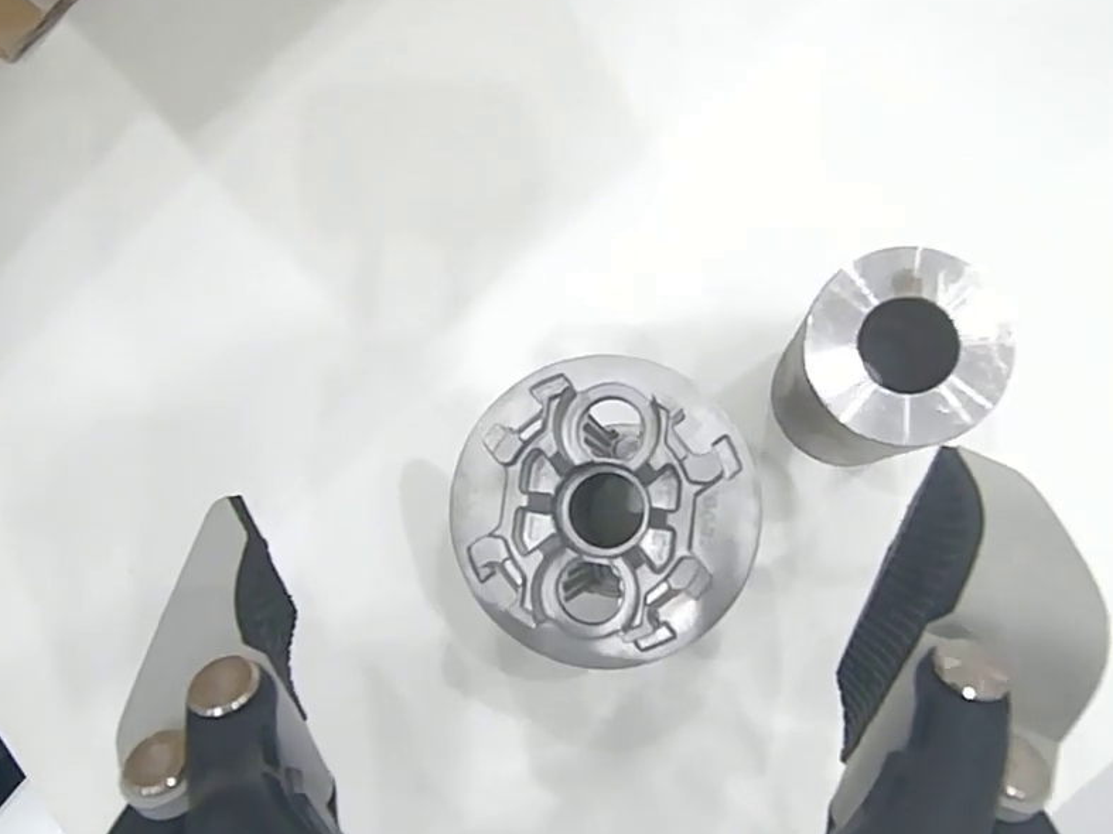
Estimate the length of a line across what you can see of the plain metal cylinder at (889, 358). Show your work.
Physical size ≈ 3.7 cm
Endpoints: (863, 256), (913, 448)
Apparent size = √((913 − 863)² + (448 − 256)²) = 198 px
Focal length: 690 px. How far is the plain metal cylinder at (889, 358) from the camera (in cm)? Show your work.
Distance = focal length × physical size ÷ apparent size = 690 × 3.7 ÷ 198 = 12.9 cm
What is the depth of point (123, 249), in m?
0.201
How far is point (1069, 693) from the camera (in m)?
0.079
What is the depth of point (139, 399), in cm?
19.7
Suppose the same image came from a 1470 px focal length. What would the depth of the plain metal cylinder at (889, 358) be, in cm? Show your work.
Distance = focal length × physical size ÷ apparent size = 1470 × 3.7 ÷ 198 = 27.5 cm
